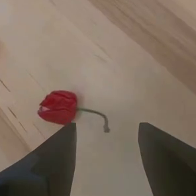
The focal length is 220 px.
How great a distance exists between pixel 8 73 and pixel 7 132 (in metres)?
0.05

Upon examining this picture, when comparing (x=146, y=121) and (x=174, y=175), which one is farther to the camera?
(x=146, y=121)

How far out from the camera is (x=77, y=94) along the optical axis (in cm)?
15.5

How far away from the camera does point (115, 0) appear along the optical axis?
0.15 meters

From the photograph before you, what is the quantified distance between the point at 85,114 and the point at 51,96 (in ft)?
0.09

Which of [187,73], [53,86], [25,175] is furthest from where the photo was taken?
[53,86]

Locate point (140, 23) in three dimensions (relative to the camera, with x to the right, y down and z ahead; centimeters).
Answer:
(2.8, -4.9, 14.2)

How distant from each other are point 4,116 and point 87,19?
0.10 metres

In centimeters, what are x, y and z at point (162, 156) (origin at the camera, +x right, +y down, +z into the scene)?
(2.4, 2.1, 8.1)

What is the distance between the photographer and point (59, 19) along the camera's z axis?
0.16 meters

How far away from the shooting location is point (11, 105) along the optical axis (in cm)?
17.0

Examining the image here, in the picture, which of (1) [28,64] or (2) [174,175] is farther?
(1) [28,64]

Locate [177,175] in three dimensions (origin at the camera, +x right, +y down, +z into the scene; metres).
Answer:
(0.026, 0.025, 0.071)

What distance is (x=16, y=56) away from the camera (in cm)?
16.9

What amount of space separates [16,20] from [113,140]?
4.74 inches

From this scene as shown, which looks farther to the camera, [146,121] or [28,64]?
[28,64]

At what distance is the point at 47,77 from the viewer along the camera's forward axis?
161mm

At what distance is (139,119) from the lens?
14.3cm

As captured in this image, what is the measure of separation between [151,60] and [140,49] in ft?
0.04

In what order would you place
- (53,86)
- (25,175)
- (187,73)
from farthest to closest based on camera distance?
1. (53,86)
2. (187,73)
3. (25,175)

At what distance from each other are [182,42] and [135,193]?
102mm

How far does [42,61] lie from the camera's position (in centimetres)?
16.2

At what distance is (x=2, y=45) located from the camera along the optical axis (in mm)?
173
